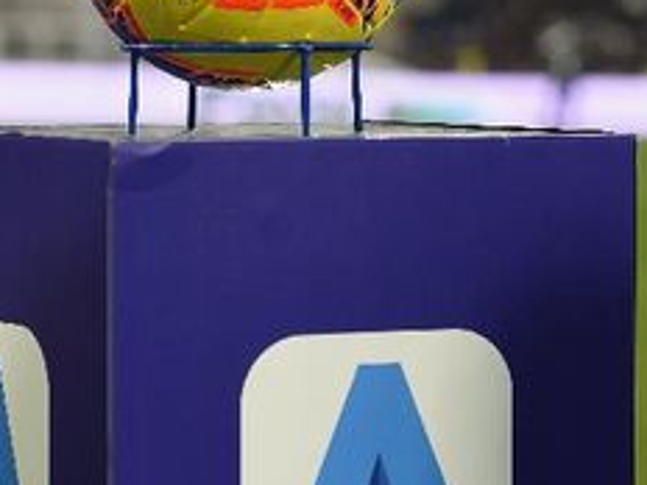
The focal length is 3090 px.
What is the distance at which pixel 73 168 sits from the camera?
11.4 feet

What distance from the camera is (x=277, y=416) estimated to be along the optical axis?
352 cm

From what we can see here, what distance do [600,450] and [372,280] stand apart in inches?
15.7

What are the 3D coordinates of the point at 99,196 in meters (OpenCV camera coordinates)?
(-0.25, -0.05, 3.42)

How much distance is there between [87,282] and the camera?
11.3 feet

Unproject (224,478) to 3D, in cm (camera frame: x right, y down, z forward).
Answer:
(-11, 27, 349)

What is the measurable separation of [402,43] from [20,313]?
167ft

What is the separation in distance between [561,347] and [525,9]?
48.2 m

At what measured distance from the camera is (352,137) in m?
3.51

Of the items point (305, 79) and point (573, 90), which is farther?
point (573, 90)

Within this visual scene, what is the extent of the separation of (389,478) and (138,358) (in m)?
0.38

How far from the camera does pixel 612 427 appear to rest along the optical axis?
3758mm

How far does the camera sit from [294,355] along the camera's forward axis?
352cm

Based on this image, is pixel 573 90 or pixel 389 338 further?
pixel 573 90

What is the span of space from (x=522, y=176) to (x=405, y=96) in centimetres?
3502

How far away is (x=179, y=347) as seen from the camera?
344 centimetres

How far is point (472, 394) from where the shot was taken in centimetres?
364

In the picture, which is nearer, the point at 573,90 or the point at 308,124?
the point at 308,124

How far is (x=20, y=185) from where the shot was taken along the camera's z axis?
362 cm

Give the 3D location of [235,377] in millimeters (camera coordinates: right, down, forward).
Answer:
(-99, 153, 3484)

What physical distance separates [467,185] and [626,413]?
1.26 feet
